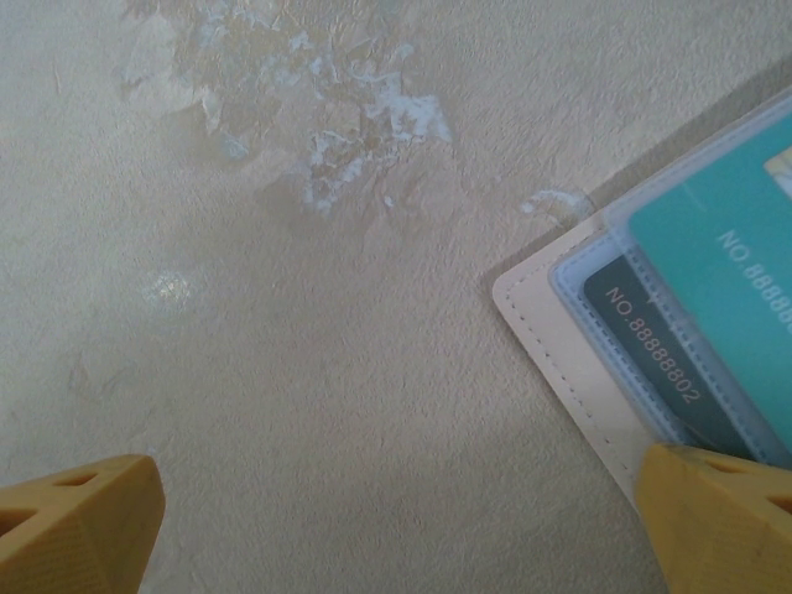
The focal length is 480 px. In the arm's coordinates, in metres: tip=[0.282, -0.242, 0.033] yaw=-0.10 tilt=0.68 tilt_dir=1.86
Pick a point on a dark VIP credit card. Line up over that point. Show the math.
Dark VIP credit card: at (614, 291)
Spot straight below the gripper: (418, 455)
Gap right in the image ≈ 0.043 m
Gap up in the image ≈ 0.035 m
Image right, in the arm's axes = (cos(yaw), sin(yaw)) = (cos(-0.10), sin(-0.10)) = (0.995, -0.100)
Image up, in the arm's axes = (-sin(yaw), cos(yaw)) = (0.100, 0.995)
Move = gap right × image right + gap up × image up = 0.043 × (0.995, -0.100) + 0.035 × (0.100, 0.995) = (0.046, 0.031) m
New position = tip + move = (0.282, -0.242) + (0.046, 0.031) = (0.328, -0.211) m
Length of the move = √(0.046² + 0.031²) = 0.055 m
Already lined up (within 0.02 m)? 0.055 ≥ 0.02, so no
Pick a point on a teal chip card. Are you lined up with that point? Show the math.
Teal chip card: at (713, 235)
Spot straight below the gripper: (418, 455)
Gap right in the image ≈ 0.060 m
Gap up in the image ≈ 0.044 m
Image right, in the arm's axes = (cos(yaw), sin(yaw)) = (cos(-0.10), sin(-0.10)) = (0.995, -0.100)
Image up, in the arm's axes = (-sin(yaw), cos(yaw)) = (0.100, 0.995)
Move = gap right × image right + gap up × image up = 0.060 × (0.995, -0.100) + 0.044 × (0.100, 0.995) = (0.064, 0.038) m
New position = tip + move = (0.282, -0.242) + (0.064, 0.038) = (0.346, -0.204) m
Length of the move = √(0.064² + 0.038²) = 0.074 m
Lined up (within 0.02 m)? 0.074 ≥ 0.02, so no
